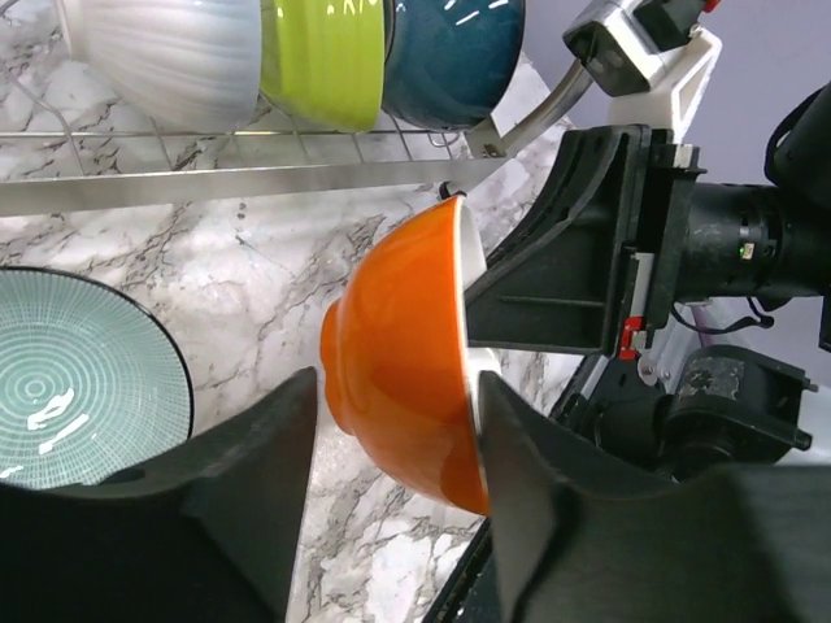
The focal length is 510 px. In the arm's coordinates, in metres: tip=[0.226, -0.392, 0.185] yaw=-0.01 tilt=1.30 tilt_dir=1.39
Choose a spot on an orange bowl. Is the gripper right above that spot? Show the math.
Orange bowl: pixel (403, 369)
Where the gripper would land: (396, 382)
Offset right in the image: about -0.002 m
Offset up in the image: about 0.002 m
Image right, in the arm's axes = (cos(yaw), sin(yaw)) = (cos(-0.01), sin(-0.01)) = (1.000, -0.010)
Image up, in the arm's axes = (-sin(yaw), cos(yaw)) = (0.010, 1.000)
Move = offset right * image right + offset up * image up = -0.002 * (1.000, -0.010) + 0.002 * (0.010, 1.000) = (-0.002, 0.002) m
New position = tip + move = (0.226, -0.392) + (-0.002, 0.002) = (0.224, -0.390) m
Length of the move = sqrt((-0.002)^2 + 0.002^2) = 0.003 m
Lined up (within 0.02 m)? 0.003 < 0.02, so yes
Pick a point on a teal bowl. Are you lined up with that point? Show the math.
Teal bowl: pixel (96, 388)
Where the gripper would land: (396, 382)
Offset right in the image: about -0.075 m
Offset up in the image: about 0.015 m
Image right, in the arm's axes = (cos(yaw), sin(yaw)) = (cos(-0.01), sin(-0.01)) = (1.000, -0.010)
Image up, in the arm's axes = (-sin(yaw), cos(yaw)) = (0.010, 1.000)
Move = offset right * image right + offset up * image up = -0.075 * (1.000, -0.010) + 0.015 * (0.010, 1.000) = (-0.075, 0.016) m
New position = tip + move = (0.226, -0.392) + (-0.075, 0.016) = (0.151, -0.376) m
Length of the move = sqrt((-0.075)^2 + 0.016^2) = 0.077 m
Lined up (within 0.02 m)? 0.077 >= 0.02, so no
